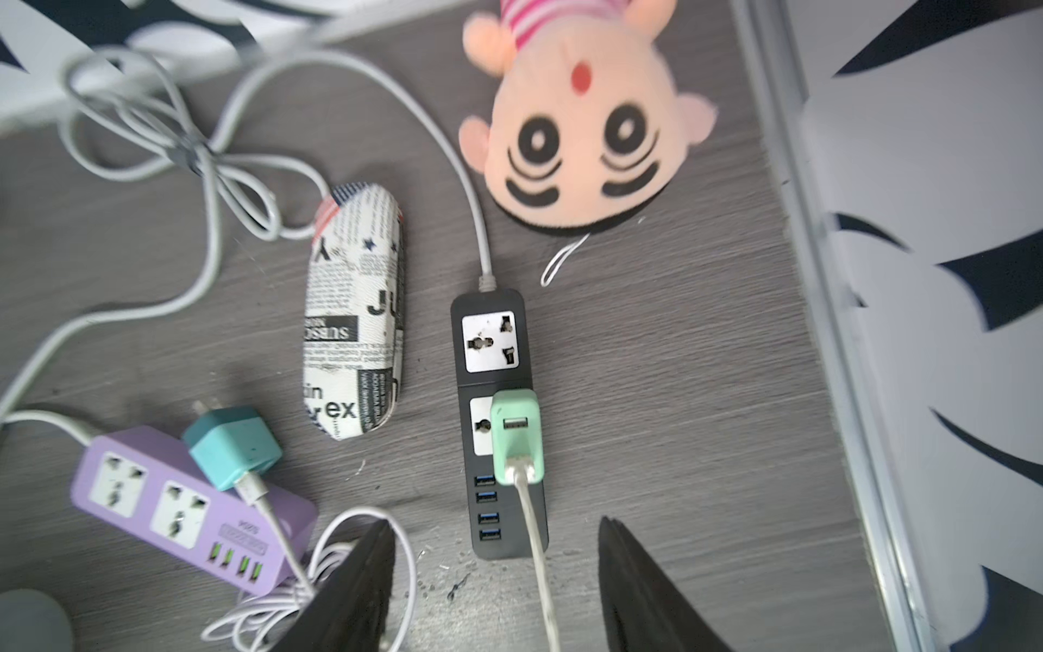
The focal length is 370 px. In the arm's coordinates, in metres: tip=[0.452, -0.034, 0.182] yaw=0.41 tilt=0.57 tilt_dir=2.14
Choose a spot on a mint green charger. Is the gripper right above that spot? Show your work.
Mint green charger: at (512, 445)
Where the gripper would land: (521, 459)
Offset right in the picture ~ -0.004 m
Offset up in the picture ~ 0.005 m
Picture right, in the arm's axes = (cos(yaw), sin(yaw)) = (cos(0.41), sin(0.41)) = (0.917, 0.399)
Picture up, in the arm's axes = (-sin(yaw), cos(yaw)) = (-0.399, 0.917)
Move = offset right * picture right + offset up * picture up = -0.004 * (0.917, 0.399) + 0.005 * (-0.399, 0.917) = (-0.006, 0.003) m
Target = tip + move = (0.452, -0.034) + (-0.006, 0.003) = (0.446, -0.031) m
Distance to move = sqrt((-0.006)**2 + 0.003**2) = 0.007 m
Lined up (within 0.02 m)? 0.007 < 0.02, so yes
